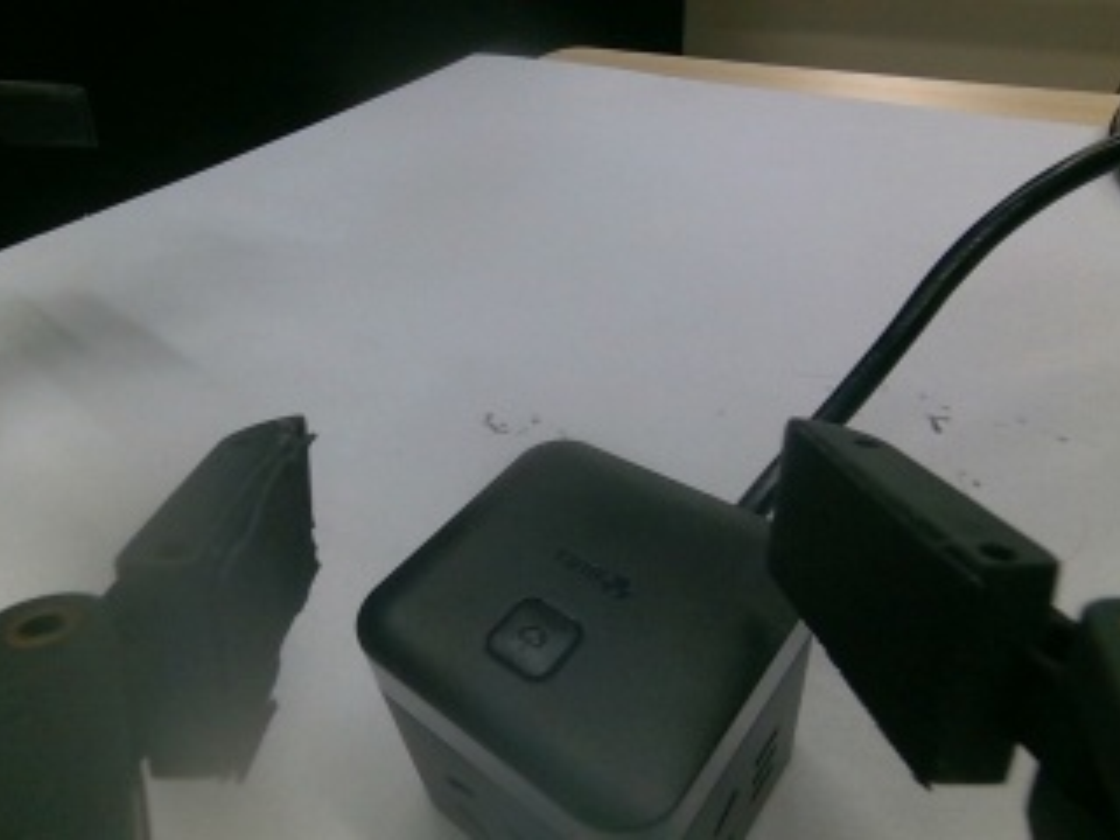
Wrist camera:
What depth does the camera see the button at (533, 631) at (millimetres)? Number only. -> 117
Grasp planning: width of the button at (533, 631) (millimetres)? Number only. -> 10
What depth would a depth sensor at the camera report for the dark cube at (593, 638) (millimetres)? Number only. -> 114
